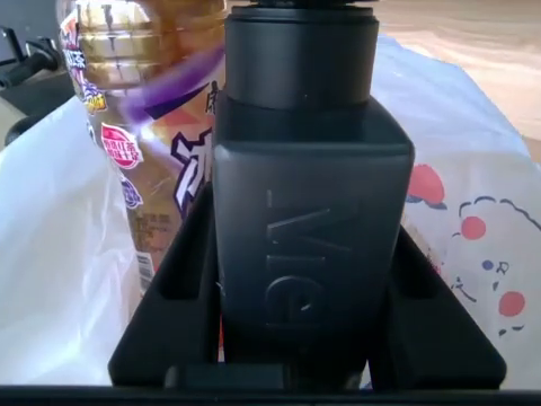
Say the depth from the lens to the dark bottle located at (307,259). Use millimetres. 72 millimeters.
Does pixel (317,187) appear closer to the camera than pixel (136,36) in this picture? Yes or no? Yes.
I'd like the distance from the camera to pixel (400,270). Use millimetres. 92 millimeters.
